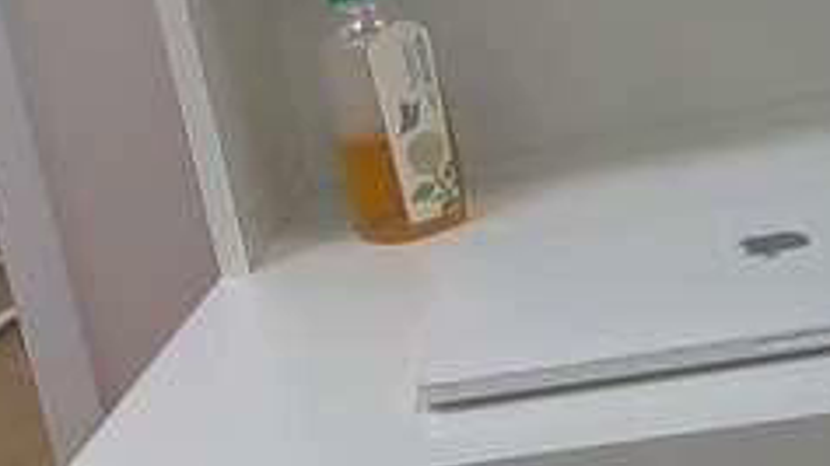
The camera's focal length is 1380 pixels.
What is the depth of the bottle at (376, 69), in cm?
79.8
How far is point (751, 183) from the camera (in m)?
0.751
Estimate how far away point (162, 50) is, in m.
1.039
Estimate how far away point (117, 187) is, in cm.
107.2
